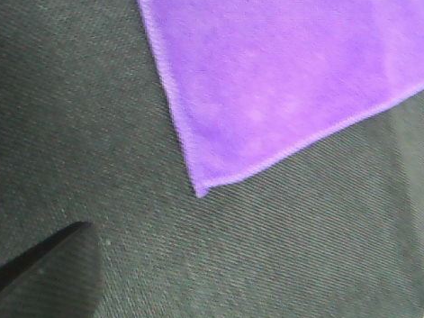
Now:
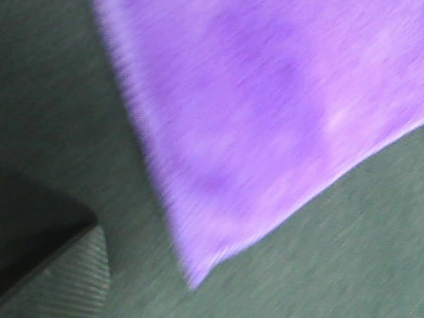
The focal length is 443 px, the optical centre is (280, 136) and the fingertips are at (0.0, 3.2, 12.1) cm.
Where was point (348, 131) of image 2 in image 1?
[302, 117]
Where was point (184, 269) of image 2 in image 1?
[193, 184]
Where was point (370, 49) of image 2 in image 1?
[313, 64]
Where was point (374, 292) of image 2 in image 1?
[335, 248]
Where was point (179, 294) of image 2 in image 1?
[190, 199]
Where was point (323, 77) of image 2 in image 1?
[280, 79]
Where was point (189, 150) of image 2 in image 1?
[195, 110]
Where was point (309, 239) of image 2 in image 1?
[279, 191]
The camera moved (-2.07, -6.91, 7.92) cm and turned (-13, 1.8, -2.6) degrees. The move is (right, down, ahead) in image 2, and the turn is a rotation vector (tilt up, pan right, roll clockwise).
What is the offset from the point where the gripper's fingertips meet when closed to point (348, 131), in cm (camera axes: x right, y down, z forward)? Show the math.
In image 1: (302, 117)
Lens distortion: small
Corrected for the turn = (302, 117) rotated by (13, -1.8, 2.6) degrees = (292, 14)
Disparity in y = 14 - 131 = -117 px
Pixels from centre = 14 - 136 = -122 px
Depth = (focal length · move down - pixels from centre · move ahead) / disparity = (443 · (-6.91) - (-122) · 7.92) / (-117) = (-3061.13 - (-966.24)) / (-117) = -2094.89 / (-117) = 17.9 cm
Right of the camera = (x - centre x) · depth / focal length = (348 - 280) · 17.9 / 443 = 2.7 cm
Down from the camera = (y - centre y) · depth / focal length = (131 - 136) · 17.9 / 443 = -0.2 cm
Offset = (right, down, depth) - fingertips = (2.7, -0.2, 17.9) - (0.0, 3.2, 12.1) = (2.7, -3.4, 5.8) cm
Is that point where the fingertips would close? no
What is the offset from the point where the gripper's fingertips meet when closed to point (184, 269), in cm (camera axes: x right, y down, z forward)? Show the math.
In image 1: (193, 184)
Lens distortion: small
Corrected for the turn = (193, 184) rotated by (13, -1.8, 2.6) degrees = (178, 79)
Disparity in y = 79 - 269 = -190 px
Pixels from centre = 79 - 136 = -57 px
Depth = (focal length · move down - pixels from centre · move ahead) / disparity = (443 · (-6.91) - (-57) · 7.92) / (-190) = (-3061.13 - (-451.44)) / (-190) = -2609.69 / (-190) = 13.7 cm
Right of the camera = (x - centre x) · depth / focal length = (184 - 280) · 13.7 / 443 = -3.0 cm
Down from the camera = (y - centre y) · depth / focal length = (269 - 136) · 13.7 / 443 = 4.1 cm
Offset = (right, down, depth) - fingertips = (-3.0, 4.1, 13.7) - (0.0, 3.2, 12.1) = (-3.0, 0.9, 1.6) cm
Is that point where the fingertips would close? maybe
